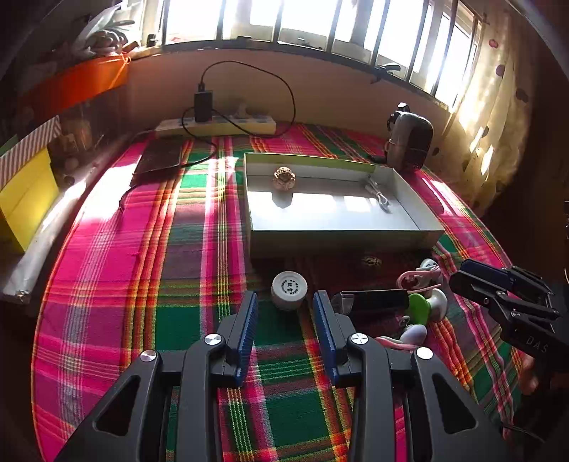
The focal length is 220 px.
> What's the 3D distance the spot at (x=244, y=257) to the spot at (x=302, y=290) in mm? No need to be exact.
66
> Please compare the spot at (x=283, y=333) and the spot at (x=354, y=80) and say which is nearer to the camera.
spot at (x=283, y=333)
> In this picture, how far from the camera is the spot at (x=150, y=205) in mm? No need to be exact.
226
